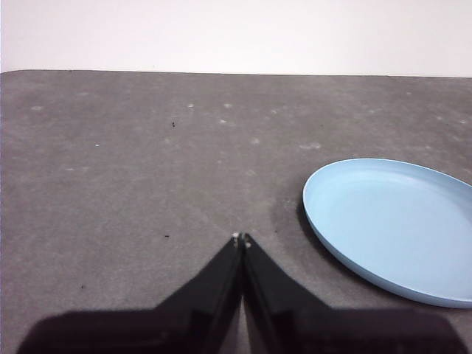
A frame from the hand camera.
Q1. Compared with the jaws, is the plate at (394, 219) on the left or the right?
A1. right

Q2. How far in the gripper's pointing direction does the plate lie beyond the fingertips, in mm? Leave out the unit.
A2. 185

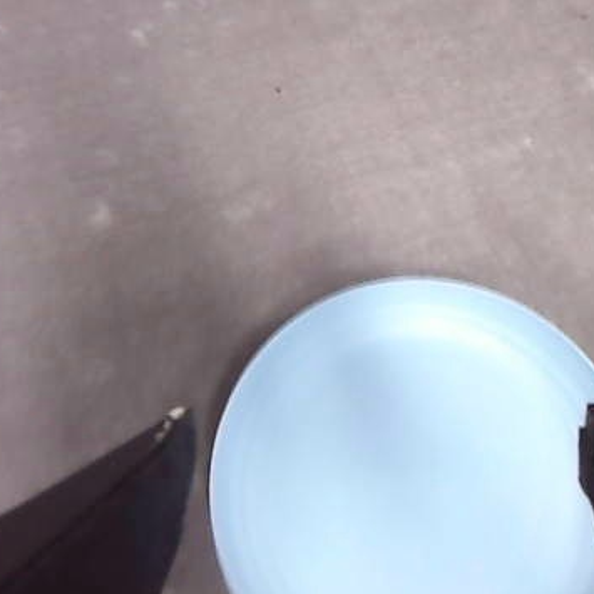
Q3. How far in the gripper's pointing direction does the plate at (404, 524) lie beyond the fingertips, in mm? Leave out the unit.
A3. 176

